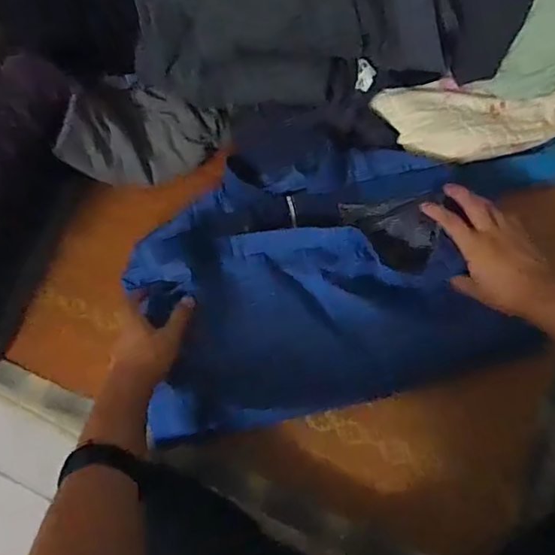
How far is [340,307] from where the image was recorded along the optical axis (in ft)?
2.24

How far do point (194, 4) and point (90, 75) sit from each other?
0.628 feet

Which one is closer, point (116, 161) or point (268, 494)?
point (268, 494)

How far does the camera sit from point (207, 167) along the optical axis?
0.84 meters

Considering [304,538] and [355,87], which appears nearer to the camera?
[304,538]

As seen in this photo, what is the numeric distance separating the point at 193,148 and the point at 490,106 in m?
0.45

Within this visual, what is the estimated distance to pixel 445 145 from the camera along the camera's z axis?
0.73m

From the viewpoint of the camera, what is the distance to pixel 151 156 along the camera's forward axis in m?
0.82

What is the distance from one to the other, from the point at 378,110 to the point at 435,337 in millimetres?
333

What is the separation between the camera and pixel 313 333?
0.69 m

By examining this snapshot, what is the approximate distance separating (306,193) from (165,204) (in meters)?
0.24

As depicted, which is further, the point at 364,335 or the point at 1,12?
the point at 1,12

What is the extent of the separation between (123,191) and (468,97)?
535 mm

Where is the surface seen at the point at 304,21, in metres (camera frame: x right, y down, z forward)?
(0.037, -0.326, 0.696)

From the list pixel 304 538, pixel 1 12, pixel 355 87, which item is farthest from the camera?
pixel 1 12

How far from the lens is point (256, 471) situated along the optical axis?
26.85 inches

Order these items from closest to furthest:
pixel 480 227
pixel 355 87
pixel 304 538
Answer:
pixel 480 227
pixel 304 538
pixel 355 87

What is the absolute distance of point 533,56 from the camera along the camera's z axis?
0.77 meters

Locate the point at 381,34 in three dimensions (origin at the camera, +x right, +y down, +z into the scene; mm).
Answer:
(139, -319, 712)

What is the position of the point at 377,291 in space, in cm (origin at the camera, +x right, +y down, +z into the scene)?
(12.6, 1.8, 67.1)

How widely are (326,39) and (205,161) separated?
0.25 metres

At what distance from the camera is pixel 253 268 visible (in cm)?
71.3

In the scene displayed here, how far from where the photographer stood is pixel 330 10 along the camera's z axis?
0.69m
